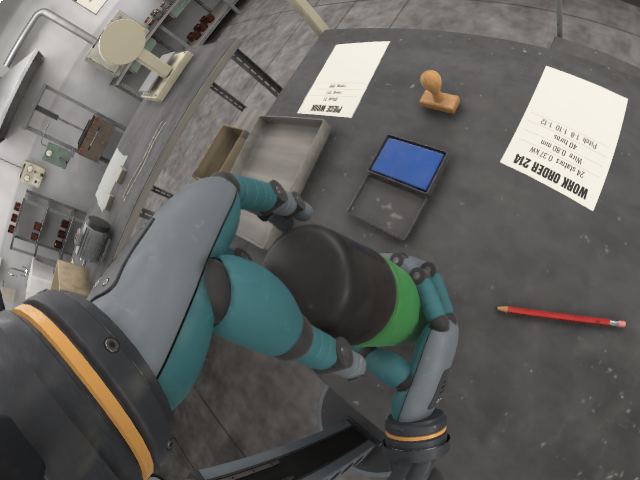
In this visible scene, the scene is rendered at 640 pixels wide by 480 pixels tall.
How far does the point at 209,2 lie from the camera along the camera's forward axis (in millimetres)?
3391

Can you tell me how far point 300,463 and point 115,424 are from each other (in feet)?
2.531

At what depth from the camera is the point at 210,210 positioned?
10.8cm

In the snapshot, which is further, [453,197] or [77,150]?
[77,150]

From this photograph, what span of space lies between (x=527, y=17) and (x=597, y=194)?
167.8 centimetres

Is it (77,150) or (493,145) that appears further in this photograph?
(77,150)

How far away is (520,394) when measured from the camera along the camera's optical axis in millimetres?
285

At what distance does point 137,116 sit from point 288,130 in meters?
1.308

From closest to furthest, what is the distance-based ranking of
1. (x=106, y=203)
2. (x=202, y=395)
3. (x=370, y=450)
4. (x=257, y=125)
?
(x=257, y=125) < (x=370, y=450) < (x=106, y=203) < (x=202, y=395)

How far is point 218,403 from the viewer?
1584 mm

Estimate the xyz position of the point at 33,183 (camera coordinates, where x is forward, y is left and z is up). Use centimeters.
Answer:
(276.2, 365.7, 72.1)

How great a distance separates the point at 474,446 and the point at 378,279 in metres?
0.295

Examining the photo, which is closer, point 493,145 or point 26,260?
point 493,145

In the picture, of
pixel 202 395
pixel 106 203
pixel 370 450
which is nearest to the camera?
pixel 370 450

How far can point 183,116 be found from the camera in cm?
101.2

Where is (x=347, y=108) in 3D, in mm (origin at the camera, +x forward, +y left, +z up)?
(560, -52, 251)

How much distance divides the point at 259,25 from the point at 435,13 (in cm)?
203.0

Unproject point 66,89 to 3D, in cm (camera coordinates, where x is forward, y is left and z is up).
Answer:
(267.1, 315.8, 187.5)

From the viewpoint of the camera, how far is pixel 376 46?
56.9 centimetres

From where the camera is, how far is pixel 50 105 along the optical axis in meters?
2.602

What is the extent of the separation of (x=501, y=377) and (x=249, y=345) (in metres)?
0.336

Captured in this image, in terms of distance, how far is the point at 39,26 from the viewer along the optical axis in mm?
2002

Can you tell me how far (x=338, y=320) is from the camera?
0.160 meters
